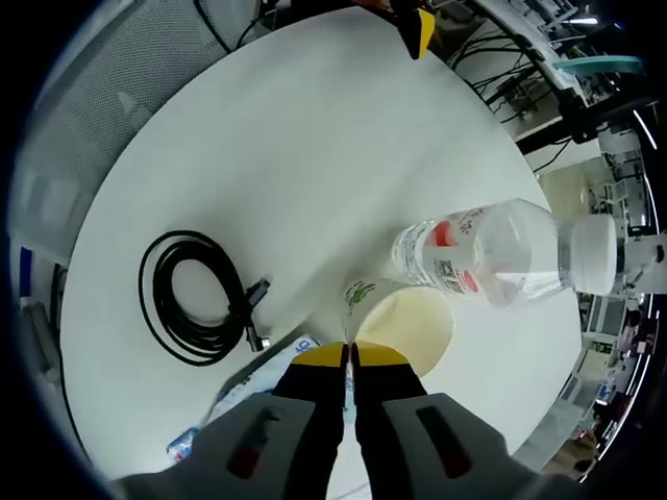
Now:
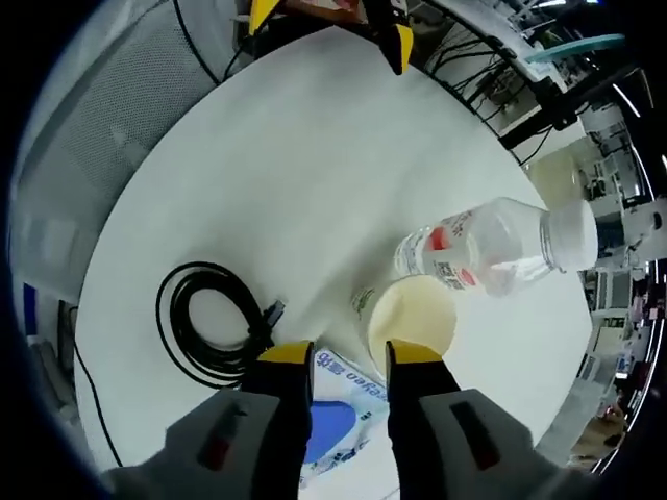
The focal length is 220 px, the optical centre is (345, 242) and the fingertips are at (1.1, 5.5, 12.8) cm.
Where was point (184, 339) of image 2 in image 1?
[165, 310]
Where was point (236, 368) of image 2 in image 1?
[212, 345]
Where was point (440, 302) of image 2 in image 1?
[437, 306]
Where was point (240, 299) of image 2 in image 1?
[222, 273]
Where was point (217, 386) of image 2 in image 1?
[193, 363]
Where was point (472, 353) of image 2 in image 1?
[463, 362]
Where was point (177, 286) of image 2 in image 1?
[162, 255]
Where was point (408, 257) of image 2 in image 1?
[406, 251]
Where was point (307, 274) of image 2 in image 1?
[298, 256]
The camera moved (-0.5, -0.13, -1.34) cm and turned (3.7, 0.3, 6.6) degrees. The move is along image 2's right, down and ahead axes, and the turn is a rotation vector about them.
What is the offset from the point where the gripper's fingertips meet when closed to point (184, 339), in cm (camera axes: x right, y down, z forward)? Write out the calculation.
Same point in image 1: (165, 310)
Lens distortion: too large to triangulate
Depth ≈ 15.3 cm
Right of the camera ≈ -15.4 cm
Down from the camera ≈ 9.3 cm
Offset = (right, down, depth) − fingertips = (-15.4, 9.3, 15.3) − (1.1, 5.5, 12.8) = (-16.5, 3.8, 2.5) cm
Between the fingers? no
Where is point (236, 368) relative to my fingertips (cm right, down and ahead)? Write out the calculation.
Same point in image 1: (212, 345)
Lens distortion: too large to triangulate
Depth ≈ 15.9 cm
Right of the camera ≈ -10.1 cm
Down from the camera ≈ 11.6 cm
Offset = (right, down, depth) − fingertips = (-10.1, 11.6, 15.9) − (1.1, 5.5, 12.8) = (-11.2, 6.1, 3.1) cm
Between the fingers? no
